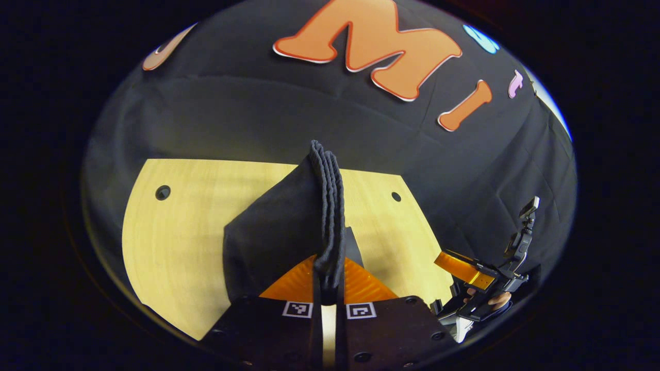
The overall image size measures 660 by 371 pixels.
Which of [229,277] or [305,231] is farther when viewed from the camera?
[229,277]

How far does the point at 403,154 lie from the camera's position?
0.606 metres

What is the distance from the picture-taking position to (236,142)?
0.432 m

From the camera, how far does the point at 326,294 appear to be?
3.50 inches

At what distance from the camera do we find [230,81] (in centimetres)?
24.4

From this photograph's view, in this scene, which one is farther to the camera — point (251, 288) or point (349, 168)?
point (349, 168)

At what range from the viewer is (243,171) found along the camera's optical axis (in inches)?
19.11

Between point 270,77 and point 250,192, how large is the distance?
36.1 cm

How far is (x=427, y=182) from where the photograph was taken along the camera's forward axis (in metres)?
0.817

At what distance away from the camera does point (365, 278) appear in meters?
0.098

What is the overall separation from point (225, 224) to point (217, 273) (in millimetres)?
148

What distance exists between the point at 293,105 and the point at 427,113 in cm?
40.2

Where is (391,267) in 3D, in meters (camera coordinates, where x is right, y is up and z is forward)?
(0.182, -0.267, 0.414)

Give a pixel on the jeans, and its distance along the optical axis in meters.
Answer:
[289, 226], 0.176 meters

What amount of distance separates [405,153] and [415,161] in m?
0.107

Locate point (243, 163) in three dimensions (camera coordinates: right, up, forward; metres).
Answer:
(-0.294, 0.097, 0.503)

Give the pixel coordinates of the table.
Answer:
(180, 247)

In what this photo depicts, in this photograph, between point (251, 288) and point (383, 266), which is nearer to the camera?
point (251, 288)

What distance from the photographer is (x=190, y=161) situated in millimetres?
410
